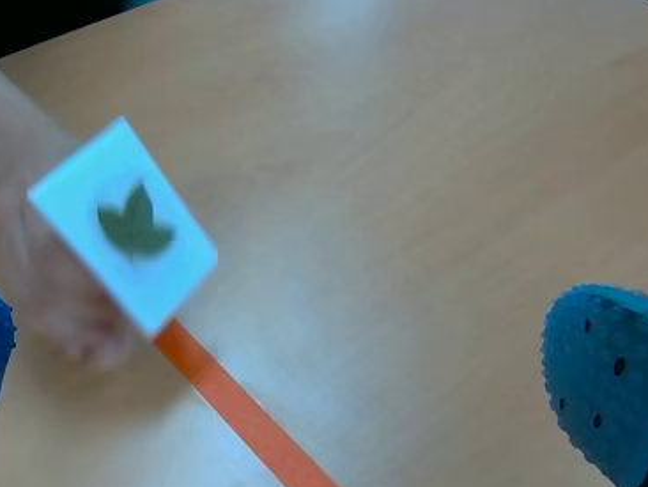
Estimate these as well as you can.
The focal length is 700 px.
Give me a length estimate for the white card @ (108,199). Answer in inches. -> Approximately 3.7 in.
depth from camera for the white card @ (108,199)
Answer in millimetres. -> Depth: 330 mm.
